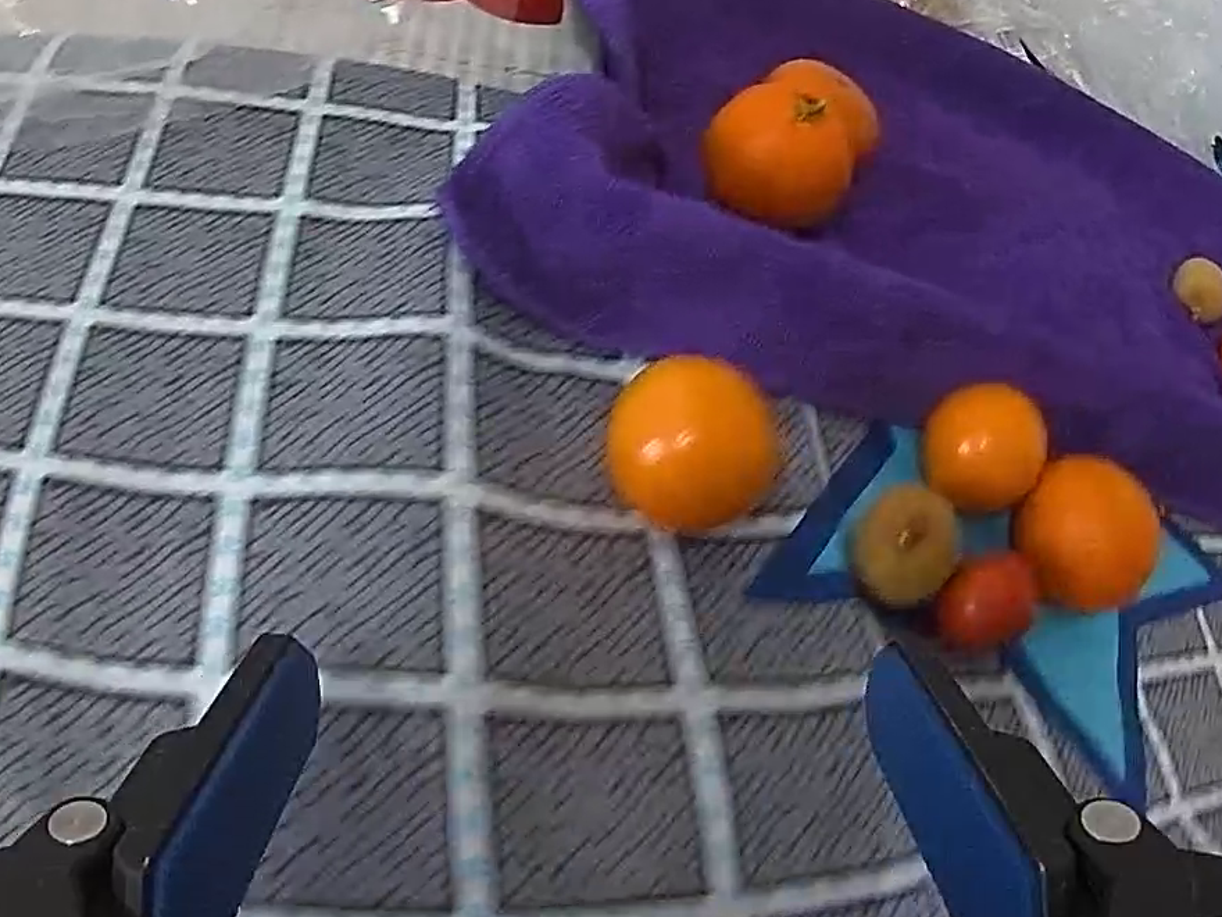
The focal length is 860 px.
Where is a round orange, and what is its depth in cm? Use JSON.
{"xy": [688, 425], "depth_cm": 15.6}
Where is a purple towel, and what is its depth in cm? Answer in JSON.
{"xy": [1011, 231], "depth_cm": 28.1}
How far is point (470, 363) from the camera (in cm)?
17.5
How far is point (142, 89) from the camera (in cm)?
19.8
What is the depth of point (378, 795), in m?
0.121
